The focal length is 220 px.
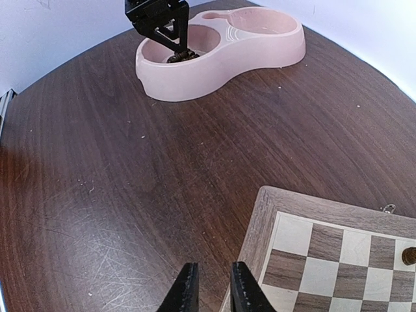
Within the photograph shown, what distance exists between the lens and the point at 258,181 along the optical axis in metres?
0.223

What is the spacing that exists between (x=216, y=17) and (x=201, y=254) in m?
0.382

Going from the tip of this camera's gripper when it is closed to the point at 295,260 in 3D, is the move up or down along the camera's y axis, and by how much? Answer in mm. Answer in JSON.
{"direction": "down", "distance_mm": 31}

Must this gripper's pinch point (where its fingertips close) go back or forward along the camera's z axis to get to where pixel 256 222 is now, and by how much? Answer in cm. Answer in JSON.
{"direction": "forward", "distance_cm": 8.4}

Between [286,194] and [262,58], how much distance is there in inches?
8.77

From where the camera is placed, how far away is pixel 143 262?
0.187m

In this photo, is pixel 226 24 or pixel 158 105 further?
pixel 226 24

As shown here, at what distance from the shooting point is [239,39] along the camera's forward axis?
0.945 ft

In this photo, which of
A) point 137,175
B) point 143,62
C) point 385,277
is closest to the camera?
point 385,277

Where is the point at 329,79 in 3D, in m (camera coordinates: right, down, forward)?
(0.188, -0.118, 0.303)

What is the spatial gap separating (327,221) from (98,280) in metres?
0.226

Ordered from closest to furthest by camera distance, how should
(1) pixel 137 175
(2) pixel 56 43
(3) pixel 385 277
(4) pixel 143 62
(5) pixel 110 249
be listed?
(3) pixel 385 277
(5) pixel 110 249
(1) pixel 137 175
(4) pixel 143 62
(2) pixel 56 43

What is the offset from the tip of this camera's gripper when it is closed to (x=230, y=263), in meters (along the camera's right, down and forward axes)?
(0.016, 0.043, 0.089)

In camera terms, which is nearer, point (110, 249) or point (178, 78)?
point (110, 249)

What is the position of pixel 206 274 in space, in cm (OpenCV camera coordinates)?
(-0.4, 10.7, 17.8)

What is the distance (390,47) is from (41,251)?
0.634 meters

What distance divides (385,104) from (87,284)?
0.465 metres

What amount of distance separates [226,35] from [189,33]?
0.079 metres

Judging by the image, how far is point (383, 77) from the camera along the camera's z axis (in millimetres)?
304

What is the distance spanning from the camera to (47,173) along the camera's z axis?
255mm

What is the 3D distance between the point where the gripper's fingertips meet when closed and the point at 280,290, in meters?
0.089

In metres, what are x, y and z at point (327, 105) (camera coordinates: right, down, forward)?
(0.161, -0.067, 0.273)

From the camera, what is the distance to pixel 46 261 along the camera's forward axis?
187 mm

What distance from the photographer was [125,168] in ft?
0.810

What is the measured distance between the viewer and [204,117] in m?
0.278

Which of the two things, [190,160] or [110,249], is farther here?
[190,160]

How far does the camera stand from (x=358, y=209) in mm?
169
